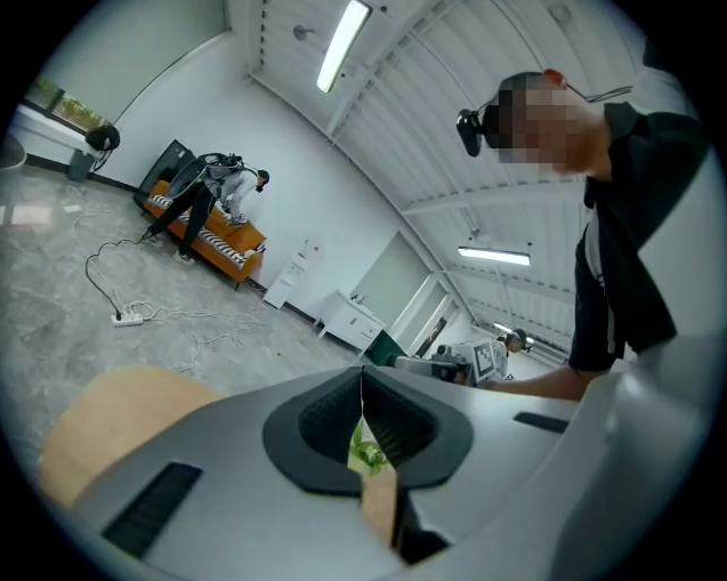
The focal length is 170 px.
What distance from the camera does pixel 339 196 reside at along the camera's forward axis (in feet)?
8.977

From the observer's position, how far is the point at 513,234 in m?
1.956

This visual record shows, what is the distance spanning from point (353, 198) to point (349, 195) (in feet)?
0.243

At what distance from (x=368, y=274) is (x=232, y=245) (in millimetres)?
2391

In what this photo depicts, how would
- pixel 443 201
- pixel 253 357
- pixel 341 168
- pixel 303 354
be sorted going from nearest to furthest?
pixel 253 357, pixel 303 354, pixel 443 201, pixel 341 168

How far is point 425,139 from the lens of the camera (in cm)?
162.8

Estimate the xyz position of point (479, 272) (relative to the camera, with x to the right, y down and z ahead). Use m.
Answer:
(2.548, -0.390, 3.344)

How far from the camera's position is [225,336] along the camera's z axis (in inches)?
45.38

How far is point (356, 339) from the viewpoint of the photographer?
3050 mm

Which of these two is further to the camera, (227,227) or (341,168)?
(341,168)

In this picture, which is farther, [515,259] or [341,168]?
[341,168]

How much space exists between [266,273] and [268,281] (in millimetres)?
136

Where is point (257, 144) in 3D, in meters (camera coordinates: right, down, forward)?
(-1.674, -2.306, 1.937)

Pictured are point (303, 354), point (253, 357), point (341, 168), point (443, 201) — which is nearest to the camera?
point (253, 357)

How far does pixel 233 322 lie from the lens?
1385 mm

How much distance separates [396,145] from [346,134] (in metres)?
0.966

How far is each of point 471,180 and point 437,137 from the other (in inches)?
27.01

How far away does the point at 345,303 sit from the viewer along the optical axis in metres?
2.760

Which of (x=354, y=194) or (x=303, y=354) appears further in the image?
(x=354, y=194)

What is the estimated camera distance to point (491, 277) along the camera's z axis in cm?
309.2

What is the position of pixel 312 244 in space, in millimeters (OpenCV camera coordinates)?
(-786, -700, 2517)

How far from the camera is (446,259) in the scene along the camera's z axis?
3913mm

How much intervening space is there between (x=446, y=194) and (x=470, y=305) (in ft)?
11.642
